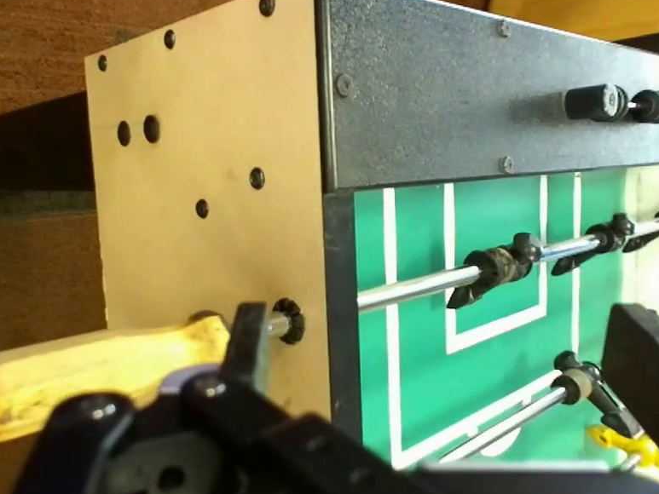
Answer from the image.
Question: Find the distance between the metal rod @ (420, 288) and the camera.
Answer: Approximately 18.6 inches.

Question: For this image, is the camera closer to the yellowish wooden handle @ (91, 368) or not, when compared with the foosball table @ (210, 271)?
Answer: yes

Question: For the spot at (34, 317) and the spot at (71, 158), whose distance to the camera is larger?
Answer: the spot at (34, 317)

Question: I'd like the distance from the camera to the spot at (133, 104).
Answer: Approximately 19.7 inches.

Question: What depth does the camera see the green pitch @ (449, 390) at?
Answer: That's 26.2 inches.

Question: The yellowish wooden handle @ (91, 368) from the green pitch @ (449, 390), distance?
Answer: Roughly 17.8 inches.

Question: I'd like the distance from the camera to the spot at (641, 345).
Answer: Its depth is about 5.6 inches.

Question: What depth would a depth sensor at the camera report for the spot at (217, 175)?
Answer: Roughly 16.8 inches.

